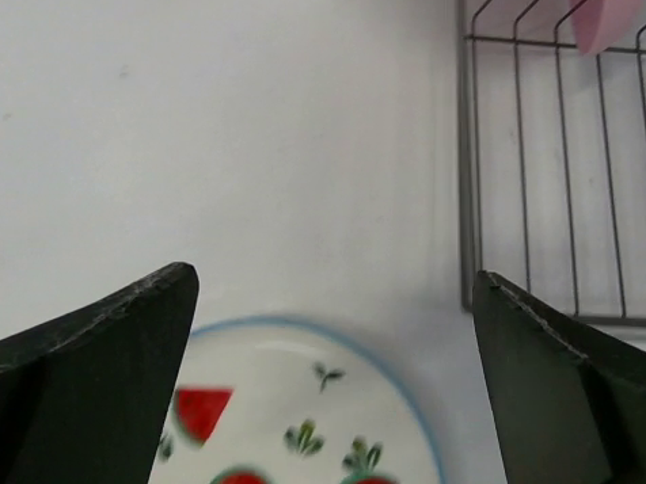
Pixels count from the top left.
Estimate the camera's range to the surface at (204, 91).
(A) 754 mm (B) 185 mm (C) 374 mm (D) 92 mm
C
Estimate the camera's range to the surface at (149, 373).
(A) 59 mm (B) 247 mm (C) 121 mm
C
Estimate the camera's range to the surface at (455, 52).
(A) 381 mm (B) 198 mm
A
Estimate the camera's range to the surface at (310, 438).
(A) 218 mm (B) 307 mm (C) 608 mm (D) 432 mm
B
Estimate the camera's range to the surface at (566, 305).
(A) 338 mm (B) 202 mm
A
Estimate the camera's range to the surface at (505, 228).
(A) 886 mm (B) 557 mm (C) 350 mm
C
